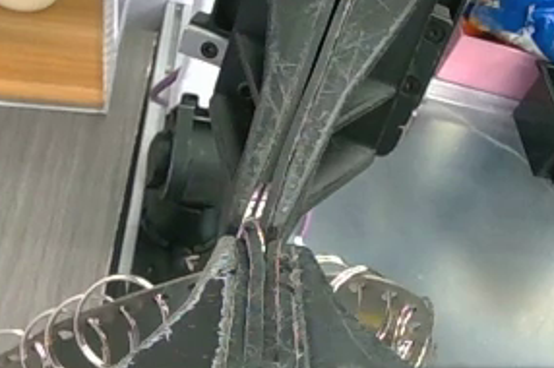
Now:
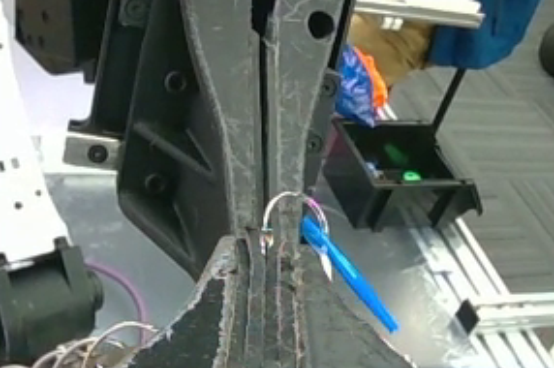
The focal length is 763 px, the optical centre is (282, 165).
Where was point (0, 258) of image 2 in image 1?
[193, 99]
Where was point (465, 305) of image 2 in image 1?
out of view
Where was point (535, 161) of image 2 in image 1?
out of view
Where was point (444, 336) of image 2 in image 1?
out of view
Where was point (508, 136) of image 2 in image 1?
out of view
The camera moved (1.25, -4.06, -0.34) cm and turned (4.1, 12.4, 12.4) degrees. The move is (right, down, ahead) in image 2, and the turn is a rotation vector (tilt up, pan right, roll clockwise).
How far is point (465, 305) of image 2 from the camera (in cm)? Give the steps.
Same point in image 1: out of view, so can't triangulate
Depth by eye ≈ 81.7 cm
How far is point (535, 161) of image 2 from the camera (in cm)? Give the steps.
Same point in image 1: out of view, so can't triangulate
Depth by eye ≈ 285.9 cm
